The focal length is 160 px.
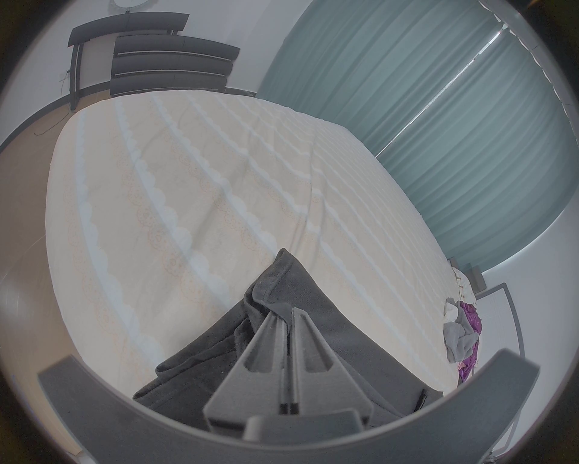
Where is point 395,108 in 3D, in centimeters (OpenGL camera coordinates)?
(90.9, 104.8, -94.8)

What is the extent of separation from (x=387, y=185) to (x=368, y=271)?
67.0 cm

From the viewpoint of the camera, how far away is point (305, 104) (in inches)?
55.10

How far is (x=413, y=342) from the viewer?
23.4 cm

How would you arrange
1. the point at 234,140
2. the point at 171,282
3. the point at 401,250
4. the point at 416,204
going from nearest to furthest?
the point at 171,282, the point at 234,140, the point at 401,250, the point at 416,204

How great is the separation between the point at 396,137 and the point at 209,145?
1511 mm

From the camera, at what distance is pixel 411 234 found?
524 mm

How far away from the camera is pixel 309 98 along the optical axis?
1.34 meters

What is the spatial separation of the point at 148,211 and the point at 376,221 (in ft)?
1.47

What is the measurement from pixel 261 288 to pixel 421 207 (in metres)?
1.62

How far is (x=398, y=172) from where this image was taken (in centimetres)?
117.0

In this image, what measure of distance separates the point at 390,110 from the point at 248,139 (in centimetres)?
146.8

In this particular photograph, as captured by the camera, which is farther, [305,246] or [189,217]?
[305,246]

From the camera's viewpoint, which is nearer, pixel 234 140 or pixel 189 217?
pixel 189 217

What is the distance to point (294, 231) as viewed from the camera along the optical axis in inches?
8.21

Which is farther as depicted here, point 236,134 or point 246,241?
point 236,134

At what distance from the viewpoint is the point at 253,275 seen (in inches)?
6.00

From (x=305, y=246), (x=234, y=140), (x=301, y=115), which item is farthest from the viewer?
(x=301, y=115)

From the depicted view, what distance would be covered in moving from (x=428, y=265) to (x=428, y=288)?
0.523ft

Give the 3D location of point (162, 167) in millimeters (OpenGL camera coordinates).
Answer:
(-155, 80, -151)

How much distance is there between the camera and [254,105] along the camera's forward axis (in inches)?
15.13

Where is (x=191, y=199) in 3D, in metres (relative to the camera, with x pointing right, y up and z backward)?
(-0.108, 0.036, -0.154)

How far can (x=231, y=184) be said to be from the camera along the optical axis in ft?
0.63
